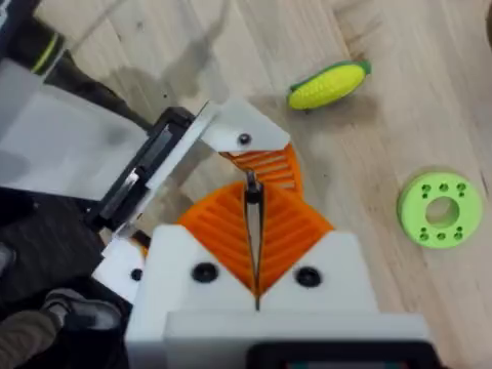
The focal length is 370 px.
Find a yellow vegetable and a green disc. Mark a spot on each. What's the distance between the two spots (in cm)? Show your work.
Yellow vegetable: pixel (337, 80), depth ≈ 39.4 cm
Green disc: pixel (438, 231), depth ≈ 42.9 cm
Gap in the image plane ≈ 20.5 cm
Depth gap = 42.9 − 39.4 = 3.5 cm
Straight-line distance = √(gap in the image plane² + depth gap²) = √(20.5² + 3.5²) = 20.8 cm
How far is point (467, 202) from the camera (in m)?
0.42
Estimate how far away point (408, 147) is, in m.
0.43
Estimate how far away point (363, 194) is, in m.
0.45
